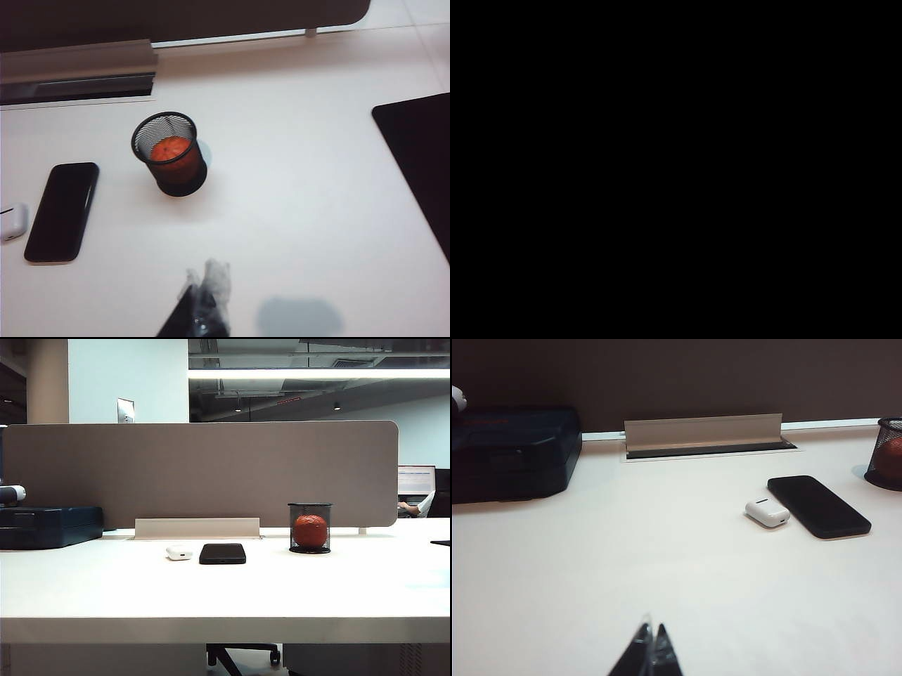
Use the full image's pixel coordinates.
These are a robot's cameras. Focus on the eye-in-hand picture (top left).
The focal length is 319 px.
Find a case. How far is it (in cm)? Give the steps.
Position in the image: (13, 221)
Opposite edges: (14, 203), (14, 237)
Span in the image = 237 − 203 = 34 px
Actual span ≈ 5.5 cm
Depth = focal length × actual span ÷ span in the image = 319 × 5.5 ÷ 34 = 51.6 cm
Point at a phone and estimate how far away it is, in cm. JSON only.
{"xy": [62, 211], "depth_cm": 49.6}
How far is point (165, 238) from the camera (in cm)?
46.1
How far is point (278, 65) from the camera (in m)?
0.63
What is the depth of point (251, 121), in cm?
56.2
